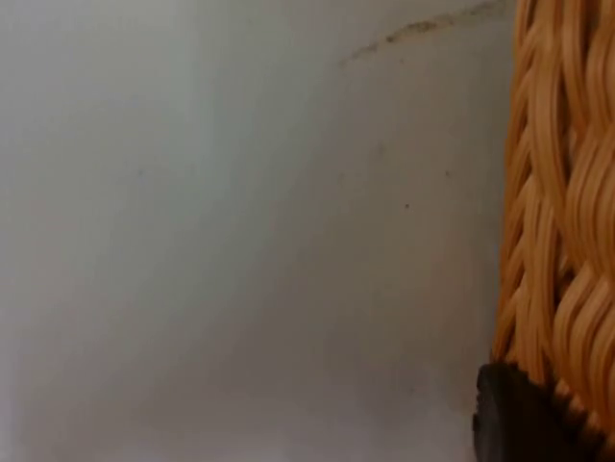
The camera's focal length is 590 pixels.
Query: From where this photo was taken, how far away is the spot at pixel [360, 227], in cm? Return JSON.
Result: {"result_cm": 13.1}
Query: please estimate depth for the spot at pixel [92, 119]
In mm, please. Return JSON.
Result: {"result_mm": 104}
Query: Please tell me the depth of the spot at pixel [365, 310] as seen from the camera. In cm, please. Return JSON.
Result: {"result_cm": 13.5}
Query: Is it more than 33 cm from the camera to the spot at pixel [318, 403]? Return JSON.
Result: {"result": false}
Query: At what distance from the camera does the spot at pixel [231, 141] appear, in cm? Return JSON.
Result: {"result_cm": 11.6}
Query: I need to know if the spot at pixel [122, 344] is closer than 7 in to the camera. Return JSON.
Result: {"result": true}
